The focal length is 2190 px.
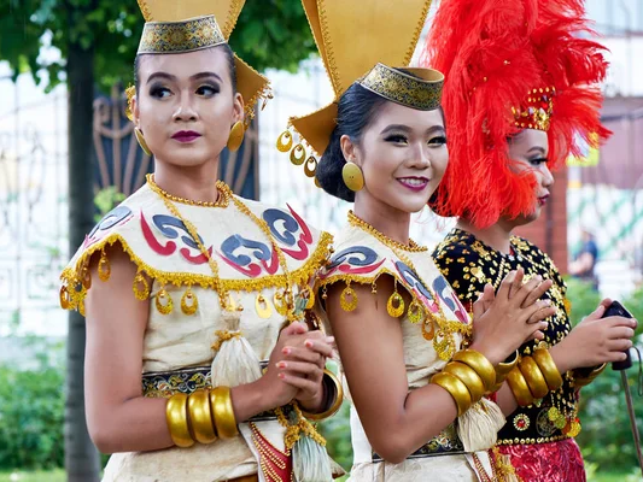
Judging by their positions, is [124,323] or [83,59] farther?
[83,59]

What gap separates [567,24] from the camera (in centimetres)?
668

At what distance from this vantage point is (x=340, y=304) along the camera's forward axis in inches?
212

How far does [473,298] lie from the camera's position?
6.23 metres

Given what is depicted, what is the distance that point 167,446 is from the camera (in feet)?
15.3

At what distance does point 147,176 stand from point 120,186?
10.6 m

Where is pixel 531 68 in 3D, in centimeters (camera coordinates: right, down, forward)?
(62, -51, 650)

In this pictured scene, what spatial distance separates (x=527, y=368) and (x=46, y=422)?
372 inches

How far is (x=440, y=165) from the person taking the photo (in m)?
5.70

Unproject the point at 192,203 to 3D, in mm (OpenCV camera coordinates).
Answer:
(-300, -88, 5101)

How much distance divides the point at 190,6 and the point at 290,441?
1.09 metres

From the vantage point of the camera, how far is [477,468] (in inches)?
223

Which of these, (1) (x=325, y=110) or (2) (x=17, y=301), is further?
(2) (x=17, y=301)

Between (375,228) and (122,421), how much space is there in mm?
1446

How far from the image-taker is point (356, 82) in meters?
5.80

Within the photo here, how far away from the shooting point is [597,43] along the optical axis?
686 cm

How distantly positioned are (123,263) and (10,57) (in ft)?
16.6

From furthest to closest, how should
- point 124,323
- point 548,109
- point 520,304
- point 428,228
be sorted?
point 428,228 > point 548,109 > point 520,304 > point 124,323

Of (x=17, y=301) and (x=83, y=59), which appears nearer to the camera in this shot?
(x=83, y=59)

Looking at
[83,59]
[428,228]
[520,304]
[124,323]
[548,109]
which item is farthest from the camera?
[428,228]

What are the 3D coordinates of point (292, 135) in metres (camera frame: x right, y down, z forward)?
(-0.08, -0.29, 6.01)

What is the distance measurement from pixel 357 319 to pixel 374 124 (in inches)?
22.3

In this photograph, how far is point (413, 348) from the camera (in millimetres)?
5575
